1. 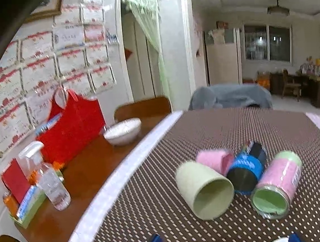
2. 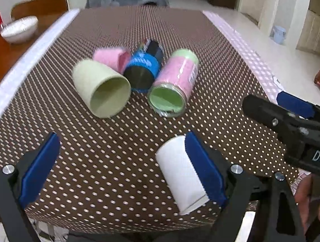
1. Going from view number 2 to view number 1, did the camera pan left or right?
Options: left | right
left
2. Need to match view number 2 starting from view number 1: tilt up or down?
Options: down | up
down
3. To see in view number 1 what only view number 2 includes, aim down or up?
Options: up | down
down
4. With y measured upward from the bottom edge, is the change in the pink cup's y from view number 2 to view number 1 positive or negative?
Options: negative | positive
negative
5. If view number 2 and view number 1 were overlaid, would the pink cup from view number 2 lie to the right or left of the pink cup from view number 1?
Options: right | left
left
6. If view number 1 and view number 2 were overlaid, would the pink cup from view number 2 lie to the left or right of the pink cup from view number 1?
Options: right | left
left
